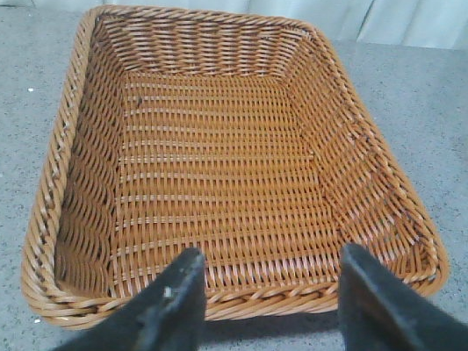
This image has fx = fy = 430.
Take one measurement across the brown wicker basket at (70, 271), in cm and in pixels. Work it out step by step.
Physical span: about 24.0 cm
Edge pixels: (43, 170), (388, 149)
Span in the image = sqrt((388 - 43)^2 + (170 - 149)^2) = 346 px
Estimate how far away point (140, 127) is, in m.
0.382
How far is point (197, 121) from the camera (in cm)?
40.3
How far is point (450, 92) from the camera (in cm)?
57.3
